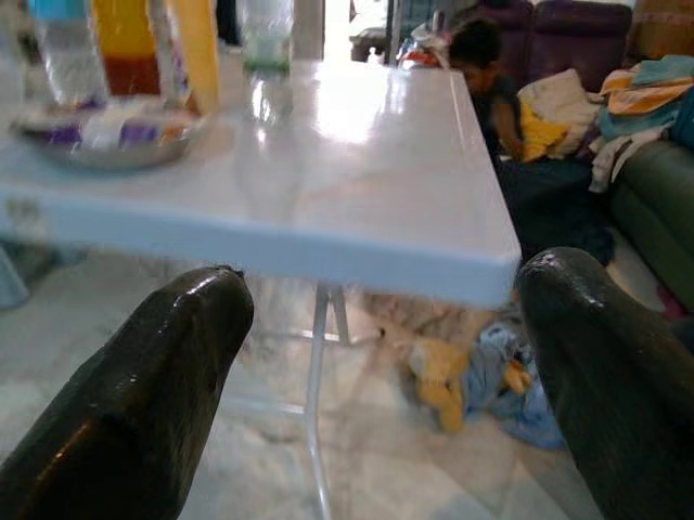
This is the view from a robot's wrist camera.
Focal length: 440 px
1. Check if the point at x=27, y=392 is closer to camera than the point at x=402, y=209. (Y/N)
N
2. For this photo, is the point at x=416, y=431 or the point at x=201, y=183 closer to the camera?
The point at x=416, y=431 and the point at x=201, y=183 differ in depth, and the closer of them is the point at x=201, y=183.
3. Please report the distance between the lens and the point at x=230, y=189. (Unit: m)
The distance between the lens and the point at x=230, y=189 is 0.350 m.
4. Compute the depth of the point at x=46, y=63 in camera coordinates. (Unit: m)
Looking through the camera, the point at x=46, y=63 is about 0.514 m away.
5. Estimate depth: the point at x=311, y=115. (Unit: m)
The distance between the lens and the point at x=311, y=115 is 0.541 m.
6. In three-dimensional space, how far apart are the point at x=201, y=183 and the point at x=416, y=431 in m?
Between the point at x=201, y=183 and the point at x=416, y=431, the distance is 0.824 m.
